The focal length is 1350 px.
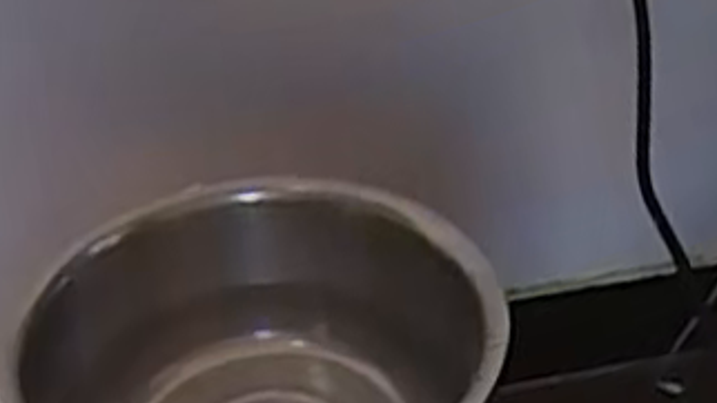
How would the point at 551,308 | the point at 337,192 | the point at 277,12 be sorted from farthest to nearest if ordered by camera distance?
the point at 551,308, the point at 277,12, the point at 337,192

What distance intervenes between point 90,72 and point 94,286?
0.503 m

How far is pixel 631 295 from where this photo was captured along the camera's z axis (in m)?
1.217

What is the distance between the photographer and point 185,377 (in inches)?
28.44

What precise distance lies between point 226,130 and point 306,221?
0.574 metres

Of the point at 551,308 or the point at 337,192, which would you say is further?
the point at 551,308

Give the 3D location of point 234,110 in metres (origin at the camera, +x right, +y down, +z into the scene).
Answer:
(-0.113, -0.083, 1.236)

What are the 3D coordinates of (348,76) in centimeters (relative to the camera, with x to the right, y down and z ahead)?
(-0.9, -11.4, 123.9)

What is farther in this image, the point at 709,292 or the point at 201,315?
the point at 709,292

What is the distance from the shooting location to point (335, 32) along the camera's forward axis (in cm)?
118.9

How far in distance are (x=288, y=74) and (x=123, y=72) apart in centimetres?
14.6

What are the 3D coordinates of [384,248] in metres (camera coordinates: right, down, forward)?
(0.013, 0.024, 0.691)

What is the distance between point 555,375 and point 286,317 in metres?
0.582

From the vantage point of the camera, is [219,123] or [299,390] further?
[219,123]

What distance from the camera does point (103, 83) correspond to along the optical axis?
118.7cm

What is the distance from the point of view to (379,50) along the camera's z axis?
1.174 meters

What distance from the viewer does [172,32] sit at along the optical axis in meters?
1.081

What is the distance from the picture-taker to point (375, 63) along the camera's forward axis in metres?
1.183

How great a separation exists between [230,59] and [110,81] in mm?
116

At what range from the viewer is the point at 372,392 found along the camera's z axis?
27.63 inches

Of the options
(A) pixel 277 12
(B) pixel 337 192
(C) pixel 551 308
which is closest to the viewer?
(B) pixel 337 192

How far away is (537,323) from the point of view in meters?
1.229

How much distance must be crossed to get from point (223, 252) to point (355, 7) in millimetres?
455
